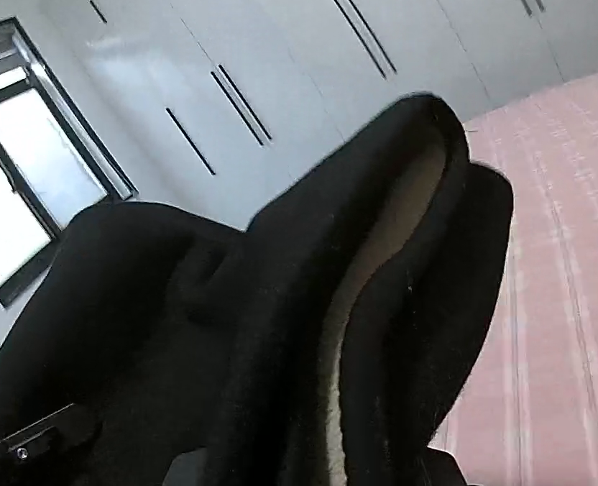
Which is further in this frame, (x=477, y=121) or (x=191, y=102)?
(x=191, y=102)

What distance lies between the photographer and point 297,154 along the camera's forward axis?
2.682 metres

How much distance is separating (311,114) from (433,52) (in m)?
0.786

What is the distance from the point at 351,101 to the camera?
7.863ft

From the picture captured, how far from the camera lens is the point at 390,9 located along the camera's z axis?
6.787 feet

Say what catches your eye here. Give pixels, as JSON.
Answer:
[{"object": "pants", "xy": [369, 325]}]

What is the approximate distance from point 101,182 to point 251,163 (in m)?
1.044

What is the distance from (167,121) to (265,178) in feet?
2.598

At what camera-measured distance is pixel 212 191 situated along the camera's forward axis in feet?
9.938

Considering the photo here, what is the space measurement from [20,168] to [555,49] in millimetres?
3119

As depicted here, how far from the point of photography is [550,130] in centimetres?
102.4

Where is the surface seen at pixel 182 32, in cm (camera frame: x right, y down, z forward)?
(-71.5, -132.3, 247.1)

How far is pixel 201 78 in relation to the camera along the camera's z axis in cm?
260.4

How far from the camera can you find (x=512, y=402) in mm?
427

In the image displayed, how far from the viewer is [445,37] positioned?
2.049 meters

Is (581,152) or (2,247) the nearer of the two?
(581,152)

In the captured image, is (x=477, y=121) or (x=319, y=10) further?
(x=319, y=10)

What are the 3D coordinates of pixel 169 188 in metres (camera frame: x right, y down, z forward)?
(-0.933, -0.415, 3.120)
